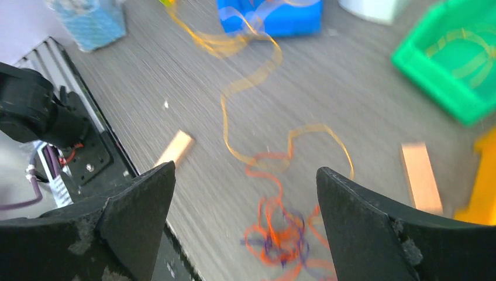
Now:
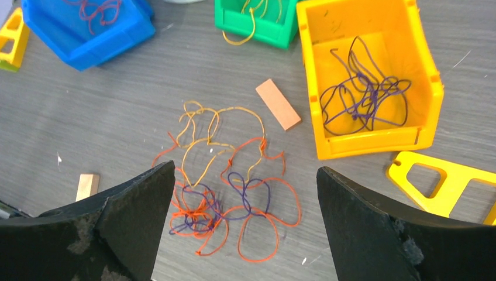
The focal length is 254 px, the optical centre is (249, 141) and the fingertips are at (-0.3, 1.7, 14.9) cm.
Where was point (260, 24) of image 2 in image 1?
[450, 82]
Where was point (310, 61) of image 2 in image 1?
out of view
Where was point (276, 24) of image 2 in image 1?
[472, 93]
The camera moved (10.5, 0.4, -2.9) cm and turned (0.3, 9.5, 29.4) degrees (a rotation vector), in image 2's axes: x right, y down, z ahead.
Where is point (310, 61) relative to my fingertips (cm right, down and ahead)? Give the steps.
Same point in image 1: out of view, so can't triangulate
Depth by eye ≈ 27.2 cm
Right of the camera = (x - centre x) × depth / focal length = (310 - 249) × 27.2 / 254 = 6.5 cm
Down from the camera = (y - centre y) × depth / focal length = (61 - 141) × 27.2 / 254 = -8.6 cm
Offset = (right, down, depth) - fingertips = (6.5, -8.6, 27.2) - (-0.3, 1.7, 14.9) = (6.8, -10.3, 12.3) cm
Is that point where the fingertips would close? no
